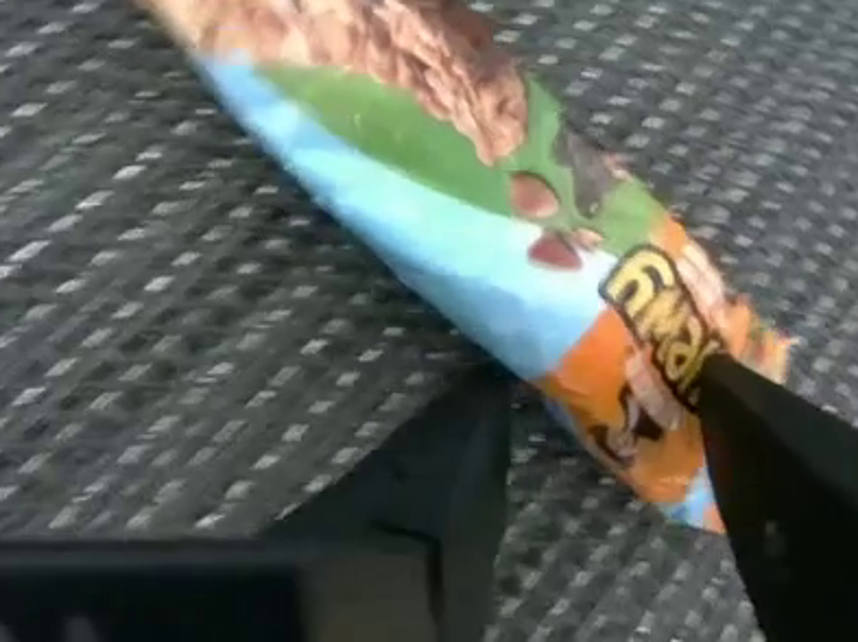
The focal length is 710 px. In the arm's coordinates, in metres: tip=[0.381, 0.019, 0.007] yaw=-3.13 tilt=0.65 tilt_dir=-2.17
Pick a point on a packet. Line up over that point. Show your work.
Packet: at (356, 66)
Where the gripper would land: (599, 379)
Offset right in the picture ≈ -0.042 m
Offset up in the picture ≈ 0.037 m
Picture right, in the arm's axes = (cos(yaw), sin(yaw)) = (cos(-3.13), sin(-3.13)) = (-1.000, -0.012)
Picture up, in the arm's axes = (-sin(yaw), cos(yaw)) = (0.012, -1.000)
Move = offset right * picture right + offset up * picture up = -0.042 * (-1.000, -0.012) + 0.037 * (0.012, -1.000) = (0.042, -0.036) m
Goal = tip + move = (0.381, 0.019) + (0.042, -0.036) = (0.423, -0.017) m
Distance to move = sqrt(0.042^2 + (-0.036)^2) = 0.055 m
Lined up to begin with (within 0.02 m)? 0.055 >= 0.02, so no
